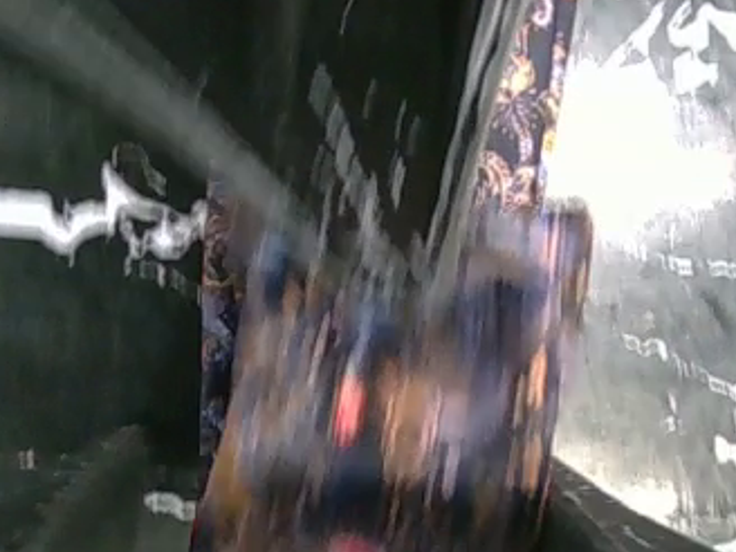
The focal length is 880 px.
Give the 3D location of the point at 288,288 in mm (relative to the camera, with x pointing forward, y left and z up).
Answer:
(117, 11, -2)

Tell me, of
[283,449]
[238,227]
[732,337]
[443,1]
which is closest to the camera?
[443,1]

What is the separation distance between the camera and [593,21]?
6.03 inches

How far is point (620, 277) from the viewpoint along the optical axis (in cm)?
15.9

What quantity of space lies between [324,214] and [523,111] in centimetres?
3.5

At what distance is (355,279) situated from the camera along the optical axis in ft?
0.38

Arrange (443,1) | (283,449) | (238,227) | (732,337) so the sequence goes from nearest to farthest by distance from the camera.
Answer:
1. (443,1)
2. (283,449)
3. (238,227)
4. (732,337)

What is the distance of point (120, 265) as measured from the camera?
0.15 meters

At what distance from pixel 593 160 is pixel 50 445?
106mm

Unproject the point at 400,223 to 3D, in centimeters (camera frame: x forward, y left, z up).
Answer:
(11.0, -0.4, 0.6)

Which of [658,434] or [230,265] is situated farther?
[658,434]

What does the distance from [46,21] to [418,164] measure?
0.141 ft

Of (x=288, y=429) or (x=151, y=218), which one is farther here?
(x=151, y=218)

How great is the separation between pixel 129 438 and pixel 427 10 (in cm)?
8.7

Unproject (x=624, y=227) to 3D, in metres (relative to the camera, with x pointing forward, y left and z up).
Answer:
(0.158, -0.045, 0.008)

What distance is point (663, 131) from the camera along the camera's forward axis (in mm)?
157

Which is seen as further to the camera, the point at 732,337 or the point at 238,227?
the point at 732,337

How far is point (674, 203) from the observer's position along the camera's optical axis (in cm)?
15.8

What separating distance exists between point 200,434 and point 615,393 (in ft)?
0.25

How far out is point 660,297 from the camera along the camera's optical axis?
0.16 meters

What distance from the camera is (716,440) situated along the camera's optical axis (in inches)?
6.48

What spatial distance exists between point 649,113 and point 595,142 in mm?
11

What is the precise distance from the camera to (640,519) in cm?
10.6
